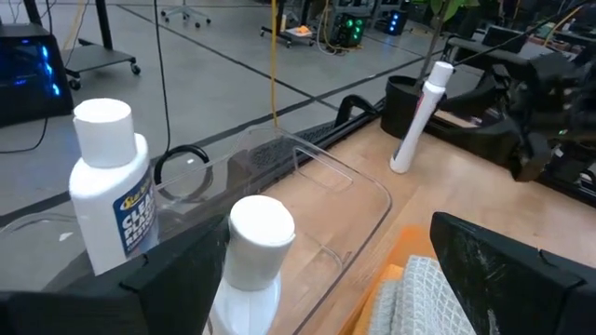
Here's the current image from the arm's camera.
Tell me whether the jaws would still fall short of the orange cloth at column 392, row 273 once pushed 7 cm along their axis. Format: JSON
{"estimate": true}
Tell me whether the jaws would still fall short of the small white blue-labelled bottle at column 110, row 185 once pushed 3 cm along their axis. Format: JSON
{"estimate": true}
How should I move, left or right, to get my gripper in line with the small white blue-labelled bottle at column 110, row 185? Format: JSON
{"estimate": "left"}
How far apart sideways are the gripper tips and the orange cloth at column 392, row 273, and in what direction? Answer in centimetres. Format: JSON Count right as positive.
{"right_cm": 7.5}
